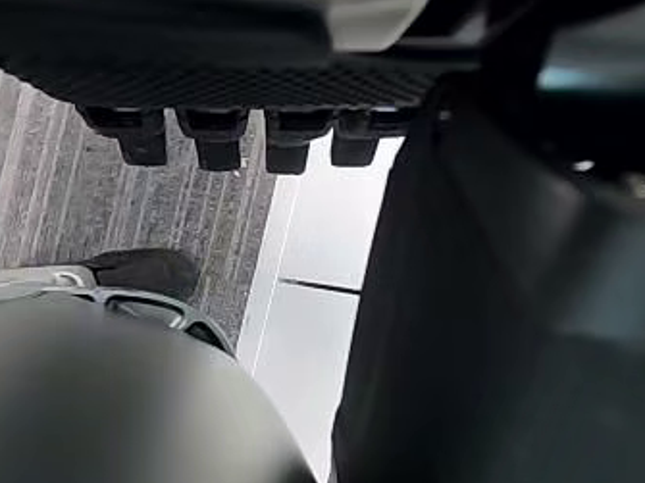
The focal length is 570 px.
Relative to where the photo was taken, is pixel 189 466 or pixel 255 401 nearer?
pixel 189 466

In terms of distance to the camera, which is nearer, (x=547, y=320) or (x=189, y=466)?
(x=547, y=320)

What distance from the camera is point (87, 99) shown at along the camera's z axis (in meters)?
0.087

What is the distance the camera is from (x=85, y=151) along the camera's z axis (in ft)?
1.870

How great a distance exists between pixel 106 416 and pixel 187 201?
55.2cm

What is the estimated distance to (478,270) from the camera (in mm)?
50

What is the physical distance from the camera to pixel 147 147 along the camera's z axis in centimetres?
12.8

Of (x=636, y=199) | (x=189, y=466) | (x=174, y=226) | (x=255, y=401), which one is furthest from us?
(x=174, y=226)

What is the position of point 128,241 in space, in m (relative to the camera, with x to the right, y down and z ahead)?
(-0.206, -0.001, 0.585)

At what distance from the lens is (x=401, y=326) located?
6.0cm

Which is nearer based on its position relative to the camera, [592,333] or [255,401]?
[592,333]

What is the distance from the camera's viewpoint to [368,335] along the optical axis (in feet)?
0.219

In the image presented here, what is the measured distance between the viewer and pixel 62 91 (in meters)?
0.082

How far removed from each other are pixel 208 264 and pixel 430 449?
1.881 ft

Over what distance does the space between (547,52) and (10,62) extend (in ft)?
0.194

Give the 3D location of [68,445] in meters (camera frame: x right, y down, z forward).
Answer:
(-0.031, 0.025, 0.066)

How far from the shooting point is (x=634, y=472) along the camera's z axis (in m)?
0.050

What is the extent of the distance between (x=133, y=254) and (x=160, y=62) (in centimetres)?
54.7

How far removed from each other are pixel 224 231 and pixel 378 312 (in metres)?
0.567

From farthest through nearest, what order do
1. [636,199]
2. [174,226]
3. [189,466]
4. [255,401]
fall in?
[174,226] → [255,401] → [189,466] → [636,199]

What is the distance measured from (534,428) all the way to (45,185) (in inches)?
23.39

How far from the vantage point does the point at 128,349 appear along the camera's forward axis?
83 mm

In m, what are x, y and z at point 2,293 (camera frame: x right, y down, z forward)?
(-0.099, 0.016, 0.166)
